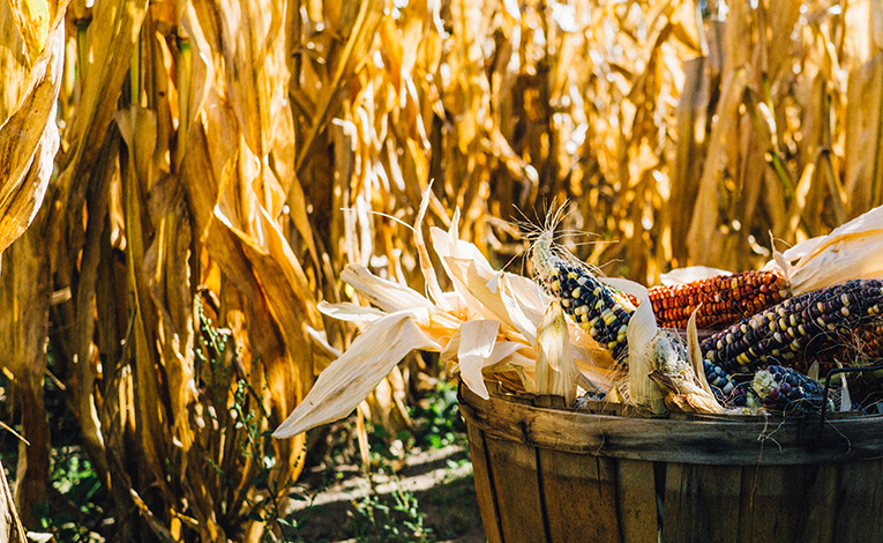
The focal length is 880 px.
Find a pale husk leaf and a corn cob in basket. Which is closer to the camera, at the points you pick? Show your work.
Pale husk leaf: at (357, 372), depth ~ 67.2 cm
Corn cob in basket: at (718, 298), depth ~ 74.9 cm
Compare the depths: 67.2 < 74.9
Closer to the camera: pale husk leaf
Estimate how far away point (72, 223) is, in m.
0.81
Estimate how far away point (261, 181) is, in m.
0.87
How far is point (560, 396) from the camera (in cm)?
60.7
